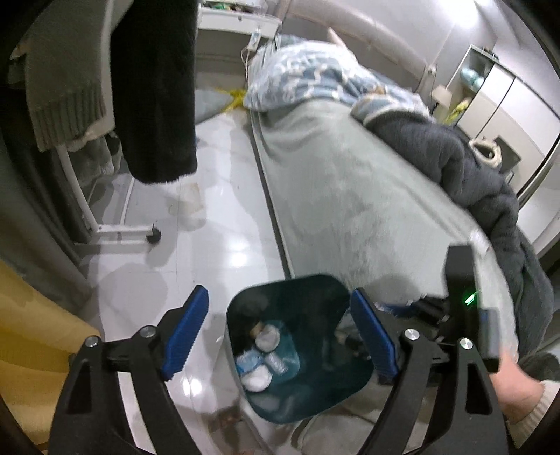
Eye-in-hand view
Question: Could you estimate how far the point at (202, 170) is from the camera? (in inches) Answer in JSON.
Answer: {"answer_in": 32.3}

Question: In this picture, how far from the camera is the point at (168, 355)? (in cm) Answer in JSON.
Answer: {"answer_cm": 6.3}

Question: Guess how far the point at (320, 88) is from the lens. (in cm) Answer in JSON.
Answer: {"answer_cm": 55.2}

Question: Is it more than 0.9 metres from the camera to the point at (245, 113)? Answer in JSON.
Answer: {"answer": true}

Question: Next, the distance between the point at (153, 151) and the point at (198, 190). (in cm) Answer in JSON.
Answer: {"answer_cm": 45.6}

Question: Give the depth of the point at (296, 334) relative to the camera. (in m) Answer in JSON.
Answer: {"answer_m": 0.532}

